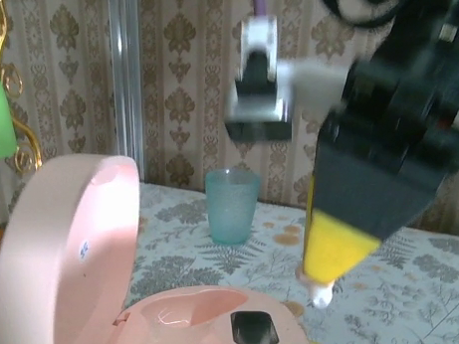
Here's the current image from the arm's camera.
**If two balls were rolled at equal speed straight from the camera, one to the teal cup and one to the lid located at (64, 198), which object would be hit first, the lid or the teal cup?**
the lid

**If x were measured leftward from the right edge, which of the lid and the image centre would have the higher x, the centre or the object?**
the object

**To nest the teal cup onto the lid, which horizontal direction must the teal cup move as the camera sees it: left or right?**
left

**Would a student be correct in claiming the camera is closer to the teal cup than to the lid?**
no

